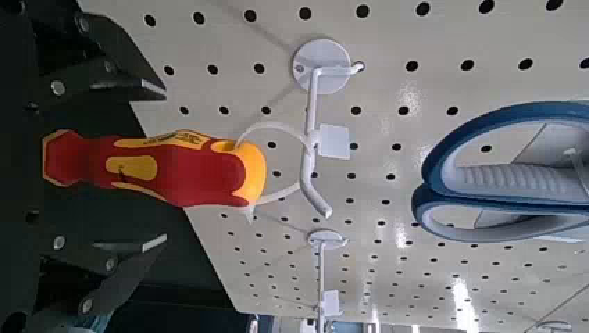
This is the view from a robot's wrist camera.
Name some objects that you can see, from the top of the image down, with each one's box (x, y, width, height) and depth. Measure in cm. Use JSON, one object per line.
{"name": "white metal hook", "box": [300, 62, 65, 157], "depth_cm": 10.3}
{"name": "blue-handled scissors", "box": [413, 101, 176, 142], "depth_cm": 9.9}
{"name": "red and yellow screwdriver", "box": [43, 130, 224, 77], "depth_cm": 11.6}
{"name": "white metal hook", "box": [308, 229, 41, 104], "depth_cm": 28.6}

